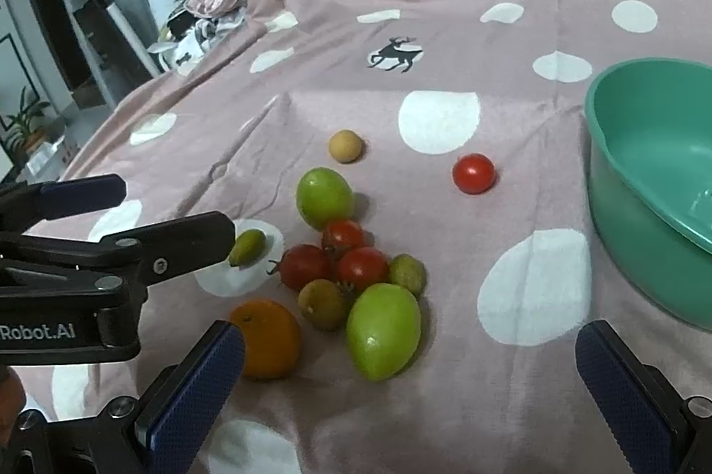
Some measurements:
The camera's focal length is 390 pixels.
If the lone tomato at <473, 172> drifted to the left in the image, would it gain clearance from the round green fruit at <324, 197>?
no
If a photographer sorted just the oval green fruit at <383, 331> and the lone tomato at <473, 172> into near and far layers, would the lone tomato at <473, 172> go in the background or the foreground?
the background
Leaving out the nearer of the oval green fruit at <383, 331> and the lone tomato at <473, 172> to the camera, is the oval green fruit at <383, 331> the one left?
no
